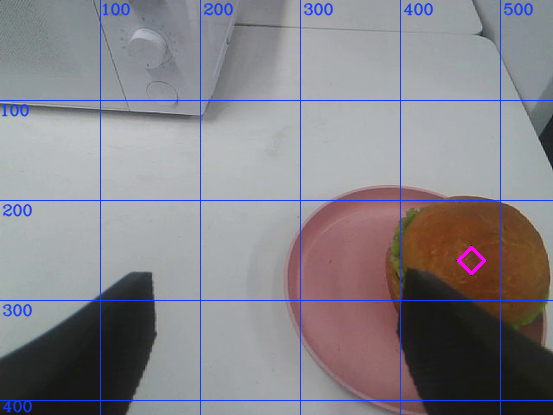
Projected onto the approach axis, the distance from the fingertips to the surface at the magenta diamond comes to 15 centimeters.
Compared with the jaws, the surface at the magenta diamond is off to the right.
